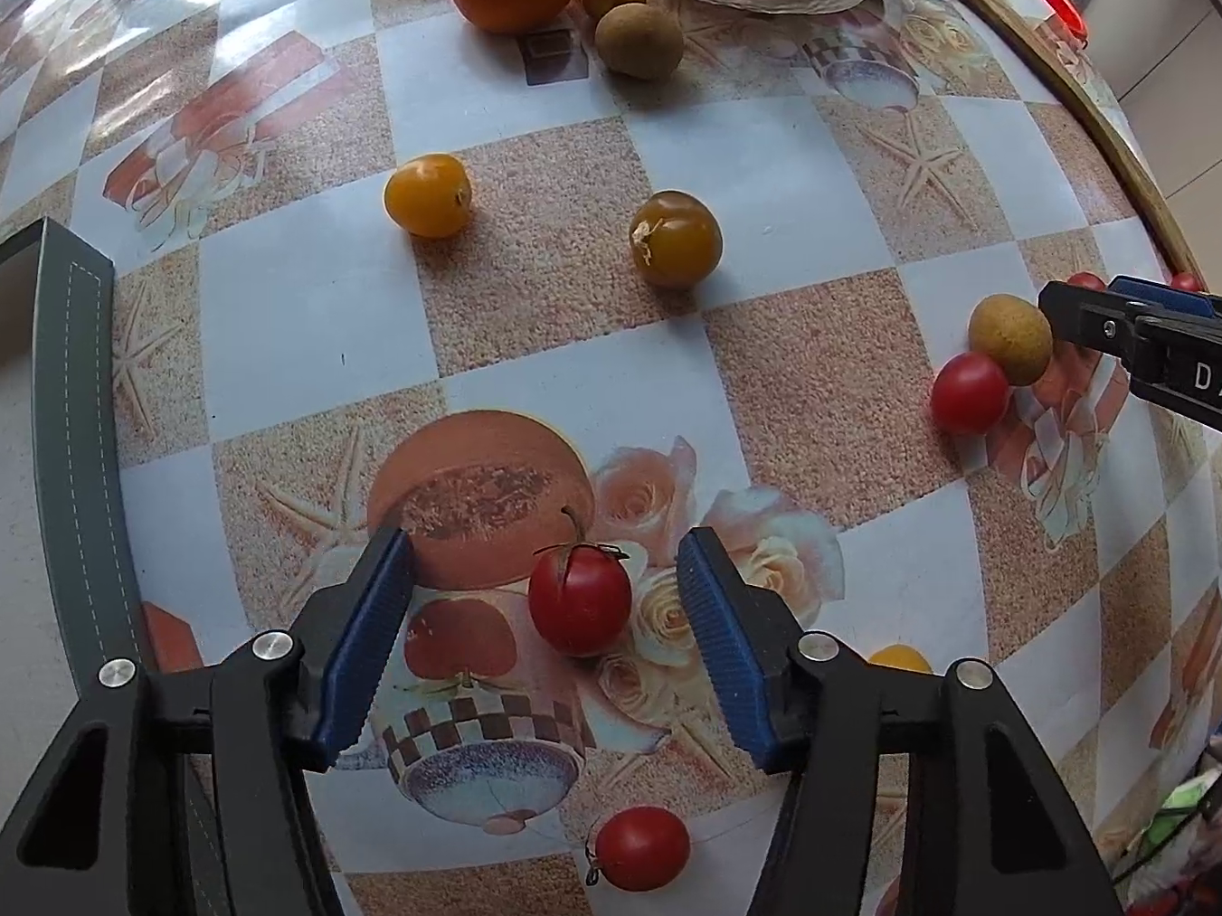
* **the red cherry tomato @ (x=579, y=599) width, estimated:** 0.02 metres
* **the grey-rimmed white tray @ (x=77, y=354) camera range:** 0.12 metres
